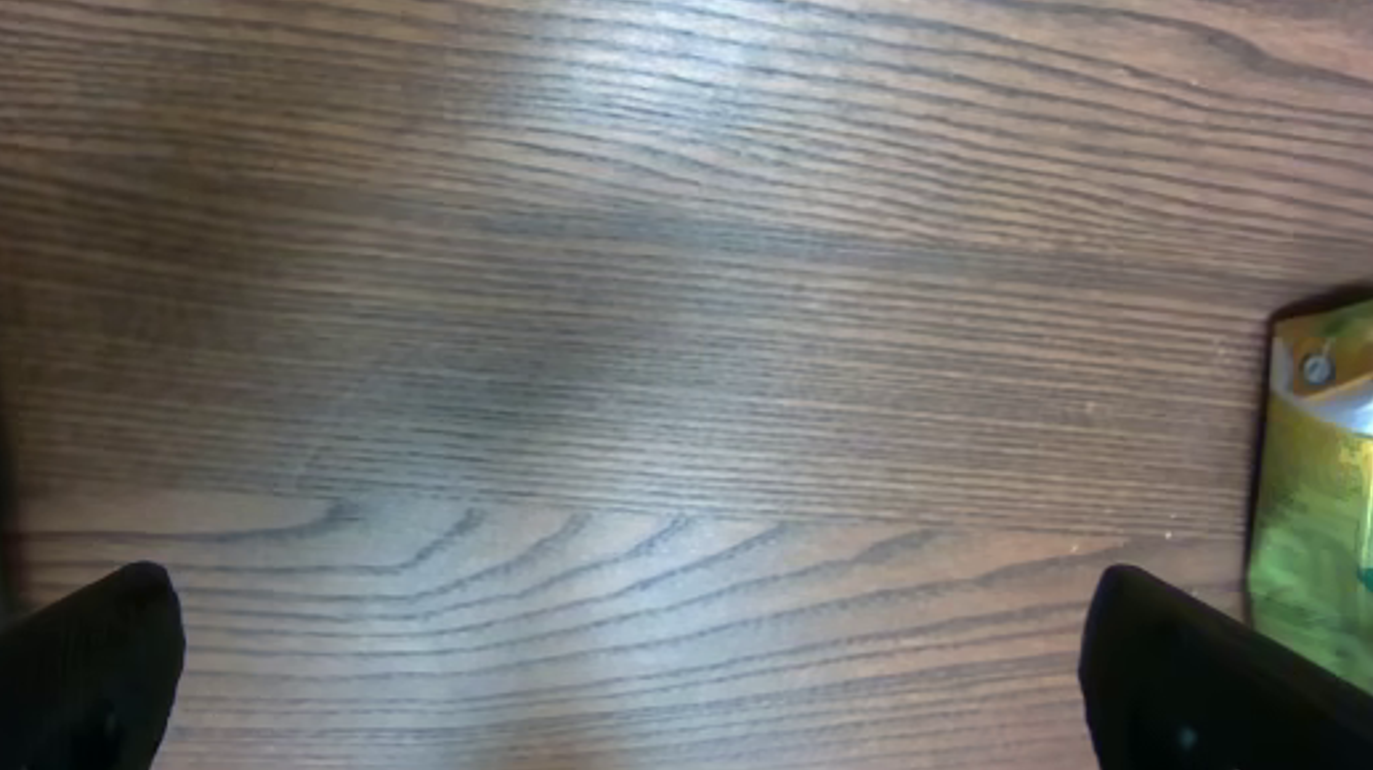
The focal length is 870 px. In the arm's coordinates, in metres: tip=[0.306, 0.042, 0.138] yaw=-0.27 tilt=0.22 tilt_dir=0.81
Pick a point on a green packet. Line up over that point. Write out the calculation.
Green packet: at (1353, 527)
Going straight down, the gripper lands at: (558, 287)
Gap right in the image ≈ 0.235 m
Gap up in the image ≈ -0.070 m
Image right, in the arm's axes = (cos(yaw), sin(yaw)) = (cos(-0.27), sin(-0.27)) = (0.964, -0.267)
Image up, in the arm's axes = (-sin(yaw), cos(yaw)) = (0.267, 0.964)
Move = gap right × image right + gap up × image up = 0.235 × (0.964, -0.267) + (-0.070) × (0.267, 0.964) = (0.208, -0.130) m
New position = tip + move = (0.306, 0.042) + (0.208, -0.130) = (0.514, -0.088) m
Length of the move = √(0.208² + (-0.130)²) = 0.245 m
Lined up before moving (within 0.02 m)? 0.245 ≥ 0.02, so no
